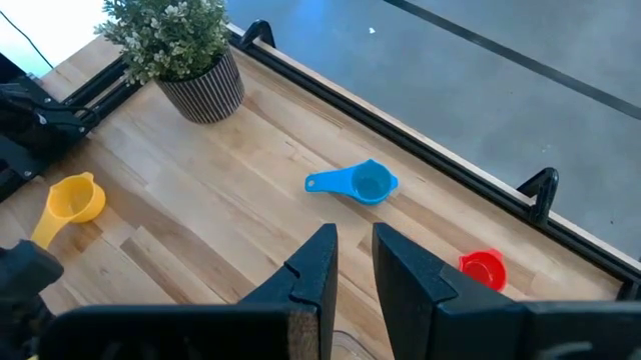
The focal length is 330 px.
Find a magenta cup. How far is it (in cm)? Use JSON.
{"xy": [484, 269], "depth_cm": 45.3}
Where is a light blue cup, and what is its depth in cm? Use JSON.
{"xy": [362, 184], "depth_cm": 50.9}
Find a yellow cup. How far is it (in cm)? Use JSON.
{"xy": [73, 200], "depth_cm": 51.4}
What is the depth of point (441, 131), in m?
1.552
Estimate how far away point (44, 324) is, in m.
0.321
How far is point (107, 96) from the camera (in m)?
0.607
